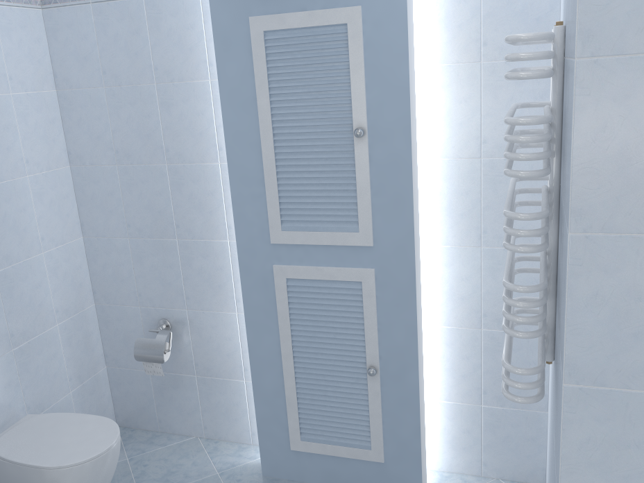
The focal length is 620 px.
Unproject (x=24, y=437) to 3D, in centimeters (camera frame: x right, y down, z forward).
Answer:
(-115, 76, 241)

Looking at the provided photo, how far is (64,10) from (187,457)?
203 cm

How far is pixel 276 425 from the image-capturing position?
8.46 ft

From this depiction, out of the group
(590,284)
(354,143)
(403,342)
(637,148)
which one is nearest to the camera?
(637,148)

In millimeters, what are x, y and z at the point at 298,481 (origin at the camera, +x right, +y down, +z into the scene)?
(-99, 1020, 2623)

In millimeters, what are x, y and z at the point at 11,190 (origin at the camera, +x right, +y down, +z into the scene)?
(-1246, -205, 2493)

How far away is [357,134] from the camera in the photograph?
208 cm

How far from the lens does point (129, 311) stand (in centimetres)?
292

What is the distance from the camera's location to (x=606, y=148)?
1.15 metres

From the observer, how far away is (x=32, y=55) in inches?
101

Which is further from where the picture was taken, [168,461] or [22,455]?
[168,461]

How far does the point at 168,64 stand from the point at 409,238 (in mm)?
1215

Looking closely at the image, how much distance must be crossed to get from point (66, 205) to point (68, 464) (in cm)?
114

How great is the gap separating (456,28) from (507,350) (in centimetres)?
113

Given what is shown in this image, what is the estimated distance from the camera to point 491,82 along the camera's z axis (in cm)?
212

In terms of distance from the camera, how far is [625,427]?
4.21 ft

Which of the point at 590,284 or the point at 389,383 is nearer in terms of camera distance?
the point at 590,284

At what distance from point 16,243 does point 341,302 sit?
1350 millimetres

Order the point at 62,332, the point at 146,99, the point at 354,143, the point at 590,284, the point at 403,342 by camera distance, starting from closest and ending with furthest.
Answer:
the point at 590,284
the point at 354,143
the point at 403,342
the point at 146,99
the point at 62,332

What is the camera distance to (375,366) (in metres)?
2.34

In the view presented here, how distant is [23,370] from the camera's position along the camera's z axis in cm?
258

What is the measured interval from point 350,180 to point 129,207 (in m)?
1.12
